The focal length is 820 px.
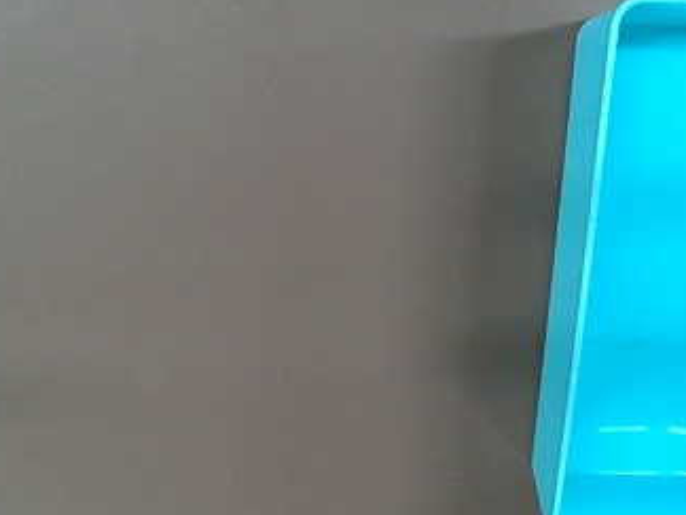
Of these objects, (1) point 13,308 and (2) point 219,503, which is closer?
(1) point 13,308

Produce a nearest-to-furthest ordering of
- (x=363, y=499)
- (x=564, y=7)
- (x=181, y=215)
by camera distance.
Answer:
(x=564, y=7)
(x=181, y=215)
(x=363, y=499)

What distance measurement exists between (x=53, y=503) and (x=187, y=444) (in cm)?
11.1

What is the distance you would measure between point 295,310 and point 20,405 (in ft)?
0.666

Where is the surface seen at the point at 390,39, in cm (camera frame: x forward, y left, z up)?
(49.0, -2.8, 12.7)

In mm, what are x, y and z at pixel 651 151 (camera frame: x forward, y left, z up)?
(504, -188, 64)

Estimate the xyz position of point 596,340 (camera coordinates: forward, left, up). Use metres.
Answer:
(0.537, -0.167, -0.055)

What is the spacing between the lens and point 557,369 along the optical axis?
1.577ft

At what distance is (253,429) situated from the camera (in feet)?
1.831

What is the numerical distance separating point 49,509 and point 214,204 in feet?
0.846

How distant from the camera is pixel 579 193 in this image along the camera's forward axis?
17.63 inches

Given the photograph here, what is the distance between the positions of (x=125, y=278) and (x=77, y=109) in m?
0.109

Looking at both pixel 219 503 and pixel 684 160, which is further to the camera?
pixel 219 503

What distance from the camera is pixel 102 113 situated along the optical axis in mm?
504

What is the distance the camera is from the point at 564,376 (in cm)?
45.3

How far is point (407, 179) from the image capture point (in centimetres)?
51.2

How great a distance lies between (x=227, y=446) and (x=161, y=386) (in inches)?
2.43

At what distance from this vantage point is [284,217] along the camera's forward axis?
1.701ft

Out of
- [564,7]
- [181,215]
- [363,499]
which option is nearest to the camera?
[564,7]

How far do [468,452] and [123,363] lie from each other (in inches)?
9.58

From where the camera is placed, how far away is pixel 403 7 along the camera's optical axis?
1.591 ft

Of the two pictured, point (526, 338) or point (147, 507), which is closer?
point (526, 338)

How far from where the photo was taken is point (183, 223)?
0.521 metres
